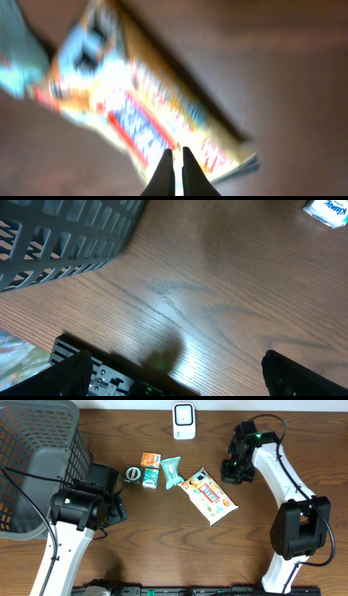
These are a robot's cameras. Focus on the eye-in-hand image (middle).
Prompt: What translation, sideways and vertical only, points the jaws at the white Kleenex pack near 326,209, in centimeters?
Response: 20.0 cm right / 7.5 cm up.

